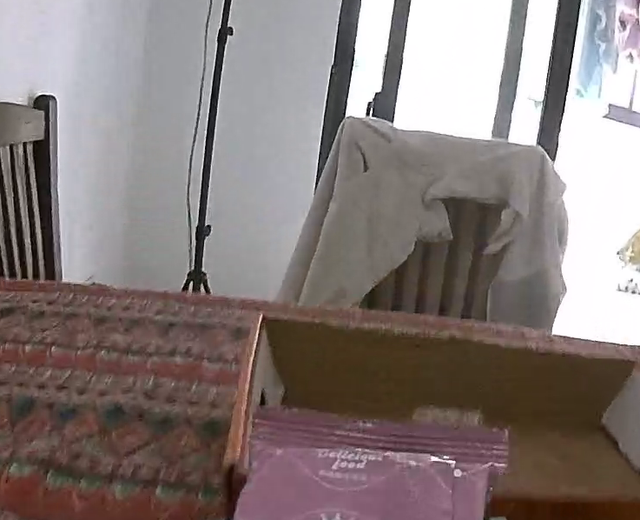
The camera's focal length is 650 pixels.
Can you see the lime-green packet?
no
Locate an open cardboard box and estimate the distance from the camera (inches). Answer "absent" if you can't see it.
(453, 403), 20 in
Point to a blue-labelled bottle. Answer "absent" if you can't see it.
absent
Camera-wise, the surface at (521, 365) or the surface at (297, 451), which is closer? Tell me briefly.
Should be the surface at (297, 451).
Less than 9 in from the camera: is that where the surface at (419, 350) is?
no
